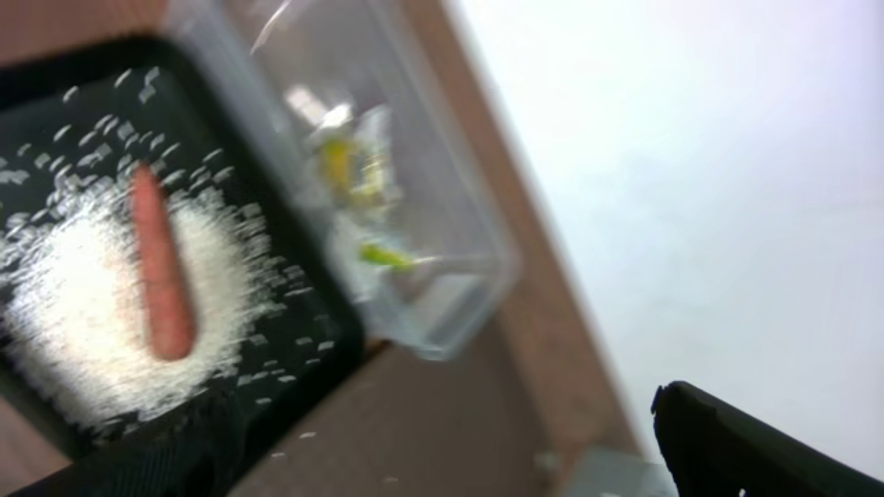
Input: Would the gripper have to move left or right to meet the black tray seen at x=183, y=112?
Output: Left
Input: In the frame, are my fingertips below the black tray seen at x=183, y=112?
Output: Yes
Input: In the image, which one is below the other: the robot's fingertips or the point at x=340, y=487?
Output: The point at x=340, y=487
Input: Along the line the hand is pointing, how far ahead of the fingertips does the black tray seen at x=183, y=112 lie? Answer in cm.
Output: 26.2 cm
